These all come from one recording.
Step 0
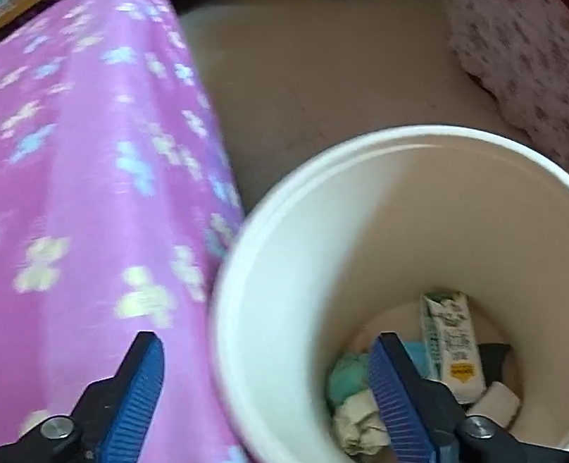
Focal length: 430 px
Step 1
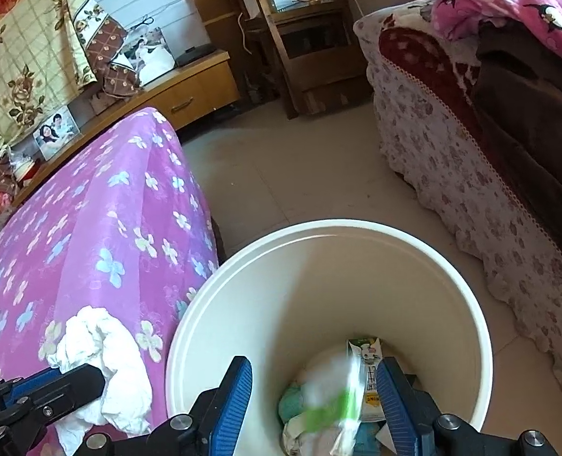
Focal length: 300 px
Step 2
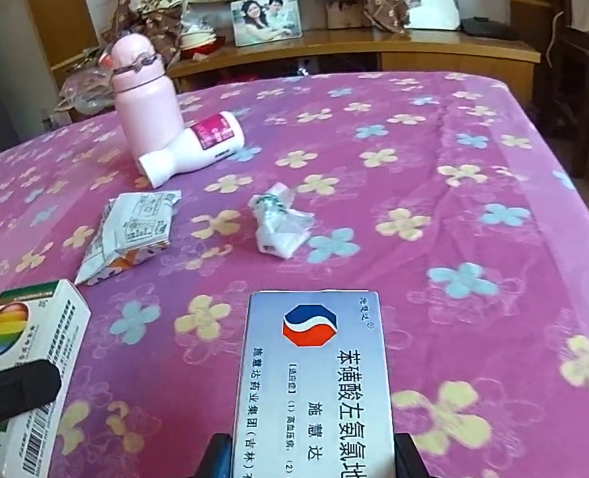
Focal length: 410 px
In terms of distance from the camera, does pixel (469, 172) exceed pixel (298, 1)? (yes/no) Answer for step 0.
no

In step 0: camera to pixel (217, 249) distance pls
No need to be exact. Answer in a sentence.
Pixel (217, 249) has a depth from the camera of 383 mm.

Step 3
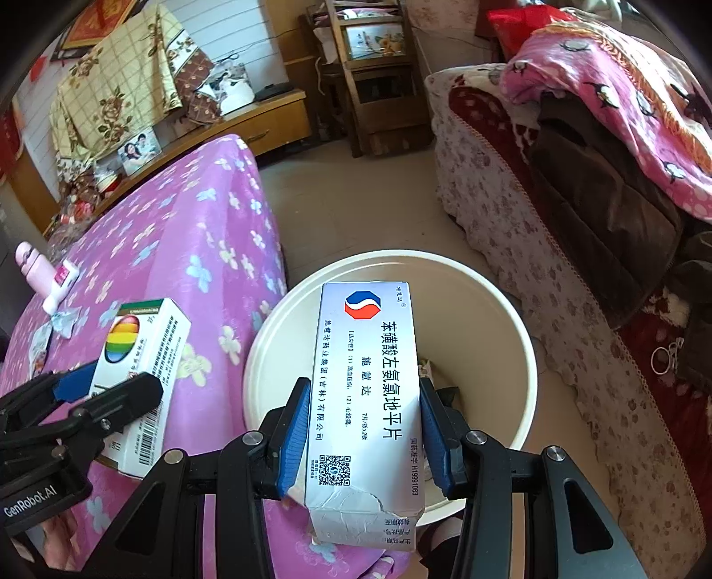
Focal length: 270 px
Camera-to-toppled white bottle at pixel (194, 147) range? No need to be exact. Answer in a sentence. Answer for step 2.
The distance between the lens and the toppled white bottle at pixel (194, 147) is 418 mm.

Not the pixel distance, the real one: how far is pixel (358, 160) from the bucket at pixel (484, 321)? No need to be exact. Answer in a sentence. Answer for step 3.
The distance separating pixel (358, 160) and the bucket at pixel (484, 321) is roughly 1213 mm.

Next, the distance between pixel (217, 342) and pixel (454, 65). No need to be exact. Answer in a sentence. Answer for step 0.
The 3D distance between pixel (217, 342) and pixel (454, 65) comes to 875 mm.

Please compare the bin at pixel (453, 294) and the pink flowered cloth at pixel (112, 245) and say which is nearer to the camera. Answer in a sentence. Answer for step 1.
Between the bin at pixel (453, 294) and the pink flowered cloth at pixel (112, 245), the one that comes first in depth is the bin.

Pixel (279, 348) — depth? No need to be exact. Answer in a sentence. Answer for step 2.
Relative to the camera, pixel (279, 348) sits at a depth of 124 mm.

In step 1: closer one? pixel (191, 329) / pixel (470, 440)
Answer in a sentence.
Looking at pixel (191, 329) and pixel (470, 440), what sits nearer the lens is pixel (470, 440).

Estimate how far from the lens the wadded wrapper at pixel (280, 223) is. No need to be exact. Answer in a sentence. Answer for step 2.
The wadded wrapper at pixel (280, 223) sits 282 mm from the camera.

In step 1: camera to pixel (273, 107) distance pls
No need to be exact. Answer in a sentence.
The camera sees pixel (273, 107) at a depth of 1518 mm.

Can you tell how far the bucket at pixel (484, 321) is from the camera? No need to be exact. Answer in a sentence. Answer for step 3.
From where the picture was taken, the bucket at pixel (484, 321) is about 261 mm away.

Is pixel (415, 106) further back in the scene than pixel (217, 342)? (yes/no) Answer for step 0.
yes

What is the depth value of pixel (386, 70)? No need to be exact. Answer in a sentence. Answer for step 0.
Measured from the camera, pixel (386, 70) is 938 mm away.

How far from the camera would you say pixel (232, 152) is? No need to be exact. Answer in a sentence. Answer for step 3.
The distance between the lens and pixel (232, 152) is 470 mm.

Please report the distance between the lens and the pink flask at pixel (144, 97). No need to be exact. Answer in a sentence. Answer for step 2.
Measured from the camera, the pink flask at pixel (144, 97) is 406 mm away.

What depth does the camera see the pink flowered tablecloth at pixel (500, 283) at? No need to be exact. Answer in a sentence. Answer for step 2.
Looking through the camera, the pink flowered tablecloth at pixel (500, 283) is about 239 mm away.

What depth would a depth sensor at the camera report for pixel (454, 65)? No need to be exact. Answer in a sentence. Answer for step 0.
Pixel (454, 65) has a depth from the camera of 881 mm.

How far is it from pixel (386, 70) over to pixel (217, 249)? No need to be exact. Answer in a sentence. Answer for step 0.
distance from pixel (386, 70) to pixel (217, 249) is roughly 738 mm

